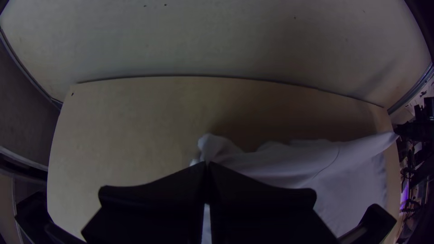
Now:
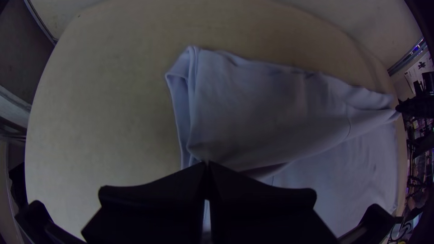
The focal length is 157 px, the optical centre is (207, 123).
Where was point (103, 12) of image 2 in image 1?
[98, 96]
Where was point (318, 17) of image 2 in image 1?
[325, 89]
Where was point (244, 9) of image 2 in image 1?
[246, 109]
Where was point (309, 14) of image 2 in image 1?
[315, 88]
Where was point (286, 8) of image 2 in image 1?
[292, 87]
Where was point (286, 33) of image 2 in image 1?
[286, 138]
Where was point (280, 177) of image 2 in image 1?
out of view
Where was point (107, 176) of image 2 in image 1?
out of view
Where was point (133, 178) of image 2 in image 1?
out of view
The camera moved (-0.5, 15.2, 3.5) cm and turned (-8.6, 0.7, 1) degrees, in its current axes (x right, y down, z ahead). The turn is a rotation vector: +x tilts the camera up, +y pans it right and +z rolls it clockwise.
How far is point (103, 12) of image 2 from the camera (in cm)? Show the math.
Match in image 1: (98, 96)
Lens distortion: too large to triangulate
Estimated depth ≈ 21.9 cm
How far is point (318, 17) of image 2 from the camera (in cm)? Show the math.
Match in image 1: (325, 89)
Lens distortion: too large to triangulate
Estimated depth ≈ 27.0 cm
